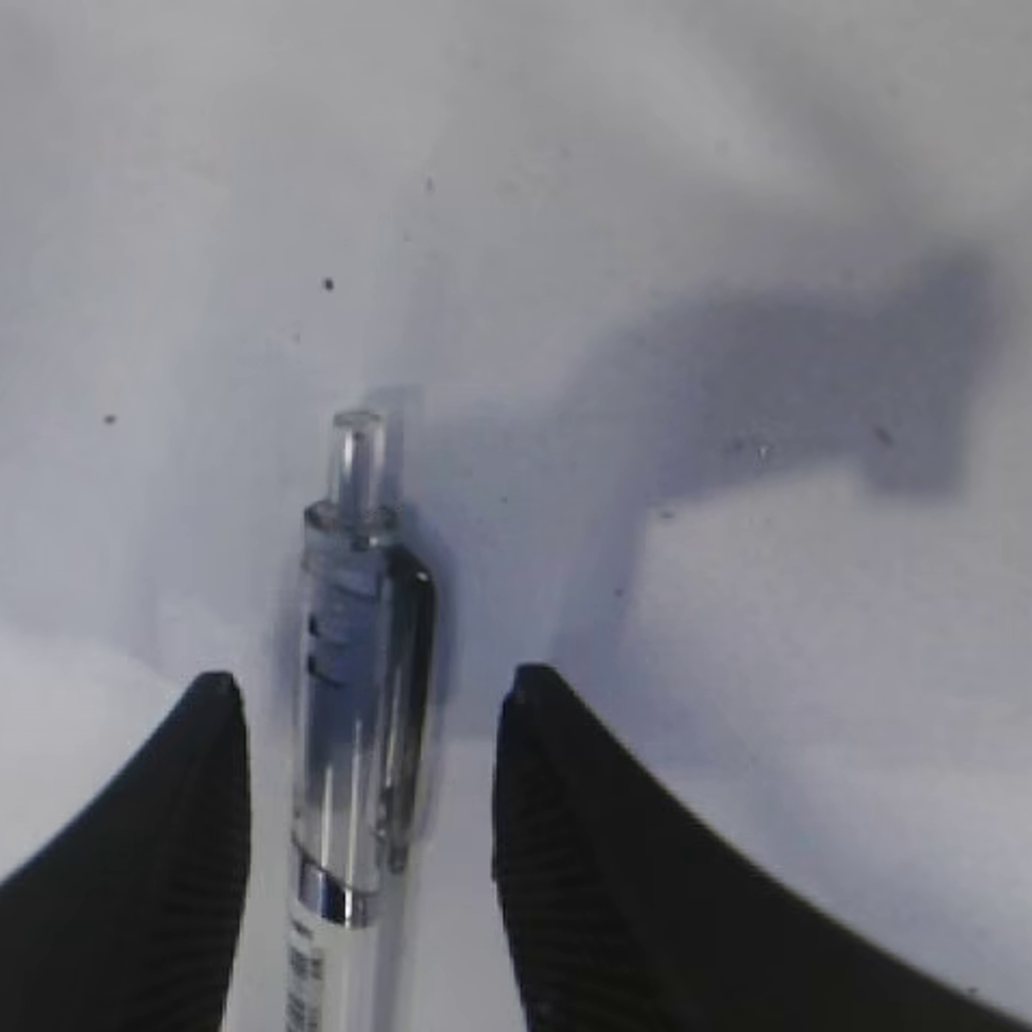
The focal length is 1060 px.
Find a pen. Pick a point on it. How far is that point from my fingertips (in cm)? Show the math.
Where the fingertips would meet: at (362, 698), depth ≈ 12.1 cm
Pen: at (365, 592), depth ≈ 11.8 cm
Forward = object depth - fingertip depth = 11.8 - 12.1 = -0.3 cm
Right of the fingertips ≈ 0.0 cm
Down from the fingertips ≈ -1.2 cm
Distance = √(forward² + right² + down²) = √((-0.3)² + 0.0² + (-1.2)²) = 1.2 cm
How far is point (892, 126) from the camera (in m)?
0.109
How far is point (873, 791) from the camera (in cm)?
13.2
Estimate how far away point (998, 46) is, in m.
0.106
